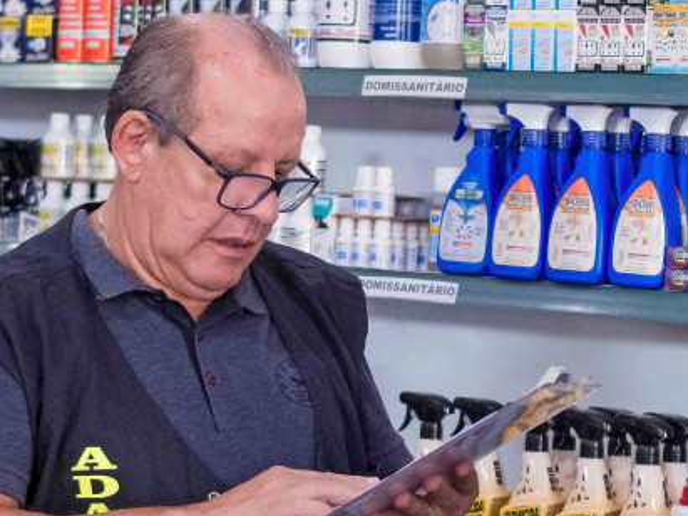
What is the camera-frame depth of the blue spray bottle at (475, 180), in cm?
330.3
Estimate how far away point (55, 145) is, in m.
3.797
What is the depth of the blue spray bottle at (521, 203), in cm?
323.6
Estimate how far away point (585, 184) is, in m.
3.170
